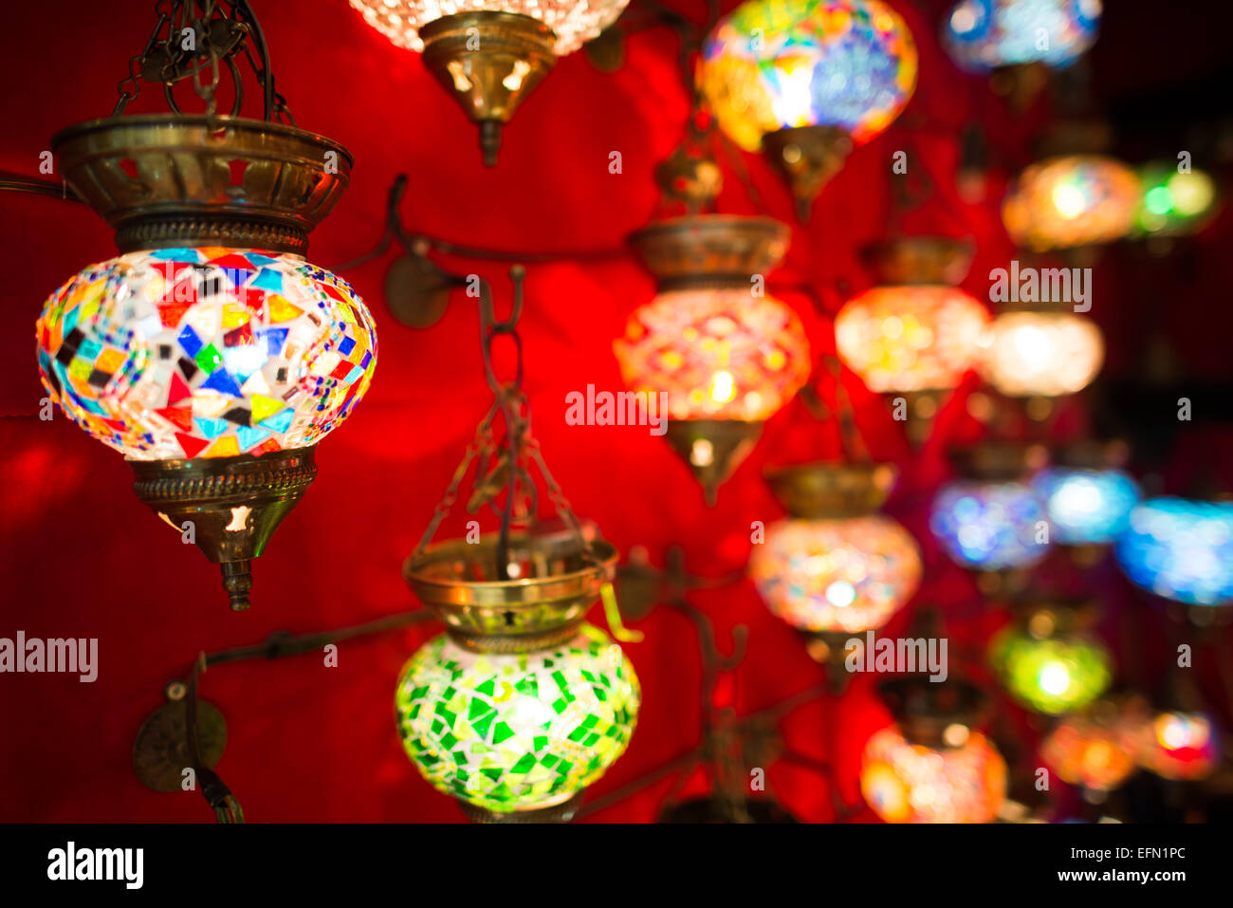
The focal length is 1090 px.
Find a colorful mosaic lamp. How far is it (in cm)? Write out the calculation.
Pixel: (513, 632)
Edge pixels: (513, 273), (521, 821)
Apparent span = sqrt((521 - 513)^2 + (821 - 273)^2) = 548 px
Physical span: about 28.0 cm
Depth = focal length * physical span / apparent span = 1090 * 28.0 / 548 = 55.7 cm
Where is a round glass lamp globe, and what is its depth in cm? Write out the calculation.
Pixel: (206, 352)
Edge pixels: (38, 352), (374, 352)
Apparent span = 374 - 38 = 336 px
Physical span: about 13.2 cm
Depth = focal length * physical span / apparent span = 1090 * 13.2 / 336 = 42.8 cm
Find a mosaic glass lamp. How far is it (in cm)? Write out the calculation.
Pixel: (714, 338)
Edge pixels: (709, 214), (714, 498)
Apparent span = sqrt((714 - 709)^2 + (498 - 214)^2) = 284 px
Physical span: about 18.1 cm
Depth = focal length * physical span / apparent span = 1090 * 18.1 / 284 = 69.5 cm
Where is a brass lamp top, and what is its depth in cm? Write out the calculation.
Pixel: (205, 180)
Edge pixels: (62, 165), (345, 188)
Apparent span = sqrt((345 - 62)^2 + (188 - 165)^2) = 284 px
Physical span: about 11.4 cm
Depth = focal length * physical span / apparent span = 1090 * 11.4 / 284 = 43.8 cm
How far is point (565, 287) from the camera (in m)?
0.862
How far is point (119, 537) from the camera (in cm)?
59.7
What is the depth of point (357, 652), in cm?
72.2
